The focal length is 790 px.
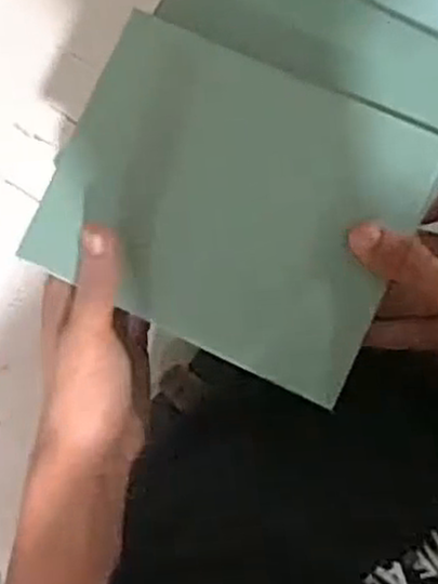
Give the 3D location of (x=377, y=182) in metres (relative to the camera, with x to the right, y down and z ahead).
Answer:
(0.084, -0.059, 0.426)

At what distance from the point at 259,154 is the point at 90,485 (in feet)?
0.651

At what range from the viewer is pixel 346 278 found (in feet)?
1.411

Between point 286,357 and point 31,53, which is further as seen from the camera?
point 31,53

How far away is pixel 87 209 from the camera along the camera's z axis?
1.415ft

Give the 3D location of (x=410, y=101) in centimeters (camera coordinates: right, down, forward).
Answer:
(10.9, -10.9, 45.0)

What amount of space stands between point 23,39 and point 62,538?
42.2cm

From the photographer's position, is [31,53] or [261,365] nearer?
[261,365]

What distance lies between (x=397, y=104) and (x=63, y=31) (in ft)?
1.086

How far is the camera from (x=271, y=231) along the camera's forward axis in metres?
0.436

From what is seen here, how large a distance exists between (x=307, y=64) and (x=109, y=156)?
13.0cm

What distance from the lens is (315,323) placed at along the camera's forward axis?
434 mm

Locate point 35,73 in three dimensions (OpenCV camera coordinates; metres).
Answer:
(-0.159, -0.189, 0.663)

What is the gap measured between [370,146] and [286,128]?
47 millimetres

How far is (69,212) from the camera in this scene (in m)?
0.431

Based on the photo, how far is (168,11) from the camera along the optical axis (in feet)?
1.469

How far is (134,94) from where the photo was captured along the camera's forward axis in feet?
1.394

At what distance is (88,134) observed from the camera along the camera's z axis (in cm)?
43.1

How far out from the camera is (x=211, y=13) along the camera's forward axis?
451 mm

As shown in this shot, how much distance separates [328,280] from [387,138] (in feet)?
0.275
